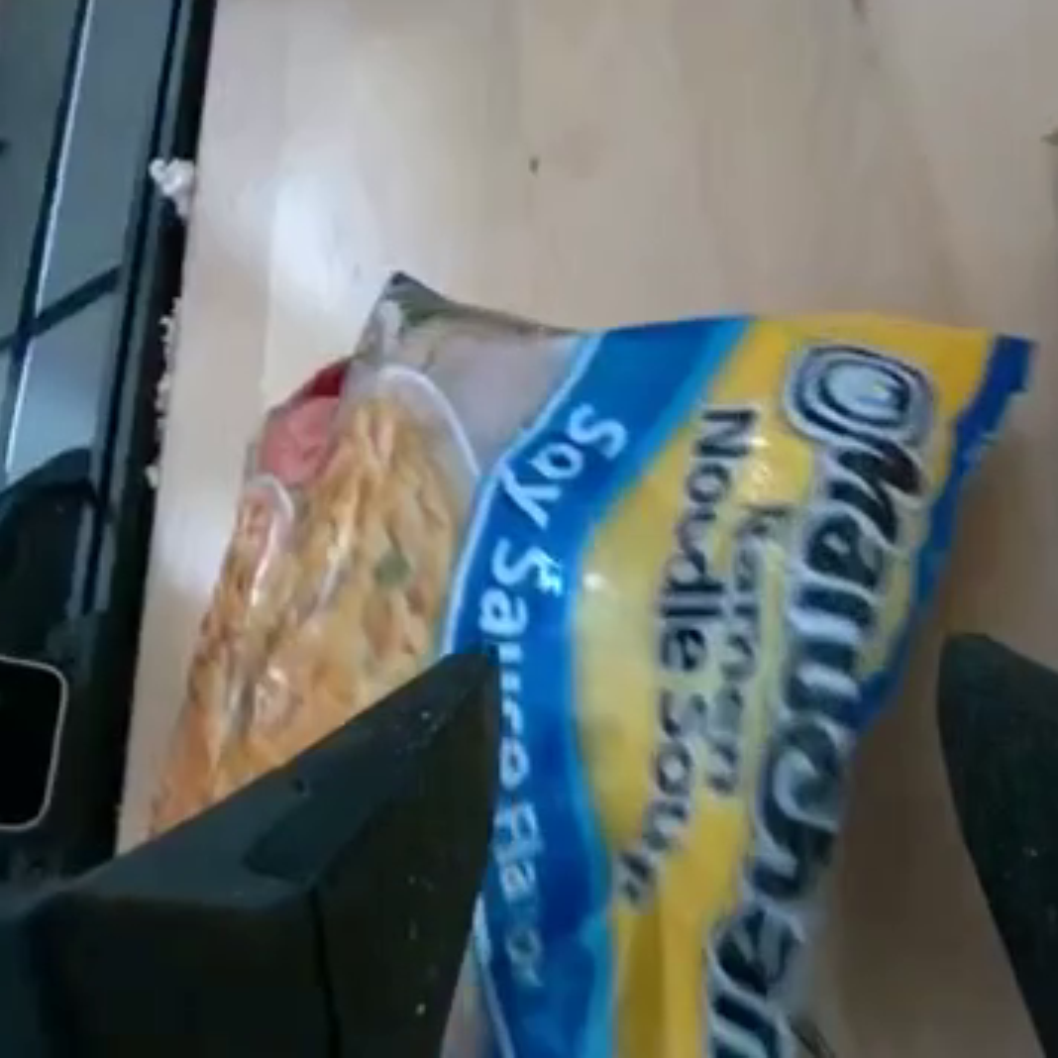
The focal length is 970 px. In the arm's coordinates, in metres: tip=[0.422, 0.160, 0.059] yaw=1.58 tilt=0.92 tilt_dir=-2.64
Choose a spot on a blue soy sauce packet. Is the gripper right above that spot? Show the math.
Blue soy sauce packet: at (661, 631)
Going straight down, the gripper lands at: (734, 693)
Error right in the picture: about -0.009 m
Error up in the picture: about 0.009 m
Picture right, in the arm's axes = (cos(yaw), sin(yaw)) = (cos(1.58), sin(1.58)) = (-0.009, 1.000)
Picture up, in the arm's axes = (-sin(yaw), cos(yaw)) = (-1.000, -0.009)
Move = error right * picture right + error up * picture up = -0.009 * (-0.009, 1.000) + 0.009 * (-1.000, -0.009) = (-0.009, -0.009) m
Target = tip + move = (0.422, 0.160) + (-0.009, -0.009) = (0.413, 0.151) m
Length of the move = sqrt((-0.009)^2 + (-0.009)^2) = 0.013 m
Lined up (within 0.02 m)? 0.013 < 0.02, so yes
